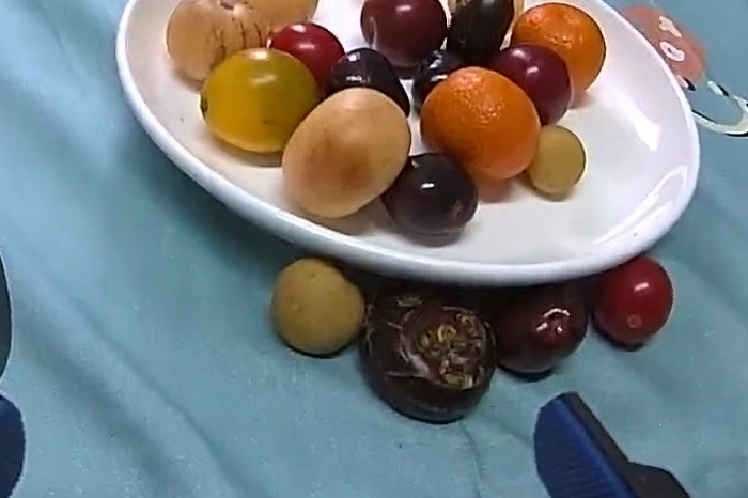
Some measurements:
With a barrier placed midway between the small tan fruit at column 315, row 302 and the dark purple fruit at column 434, row 197, which side of it in the image, right or left, would the arm reach to grab the dark purple fruit at column 434, row 197?
Right.
If I drag the dark purple fruit at column 434, row 197 straight away from the small tan fruit at column 315, row 302, which way does it move in the image, left or right?
Right.
Which side edge of the image, left or right, would the white plate at column 636, row 129 reach first if pushed sideways along the shortest route out?
Right.
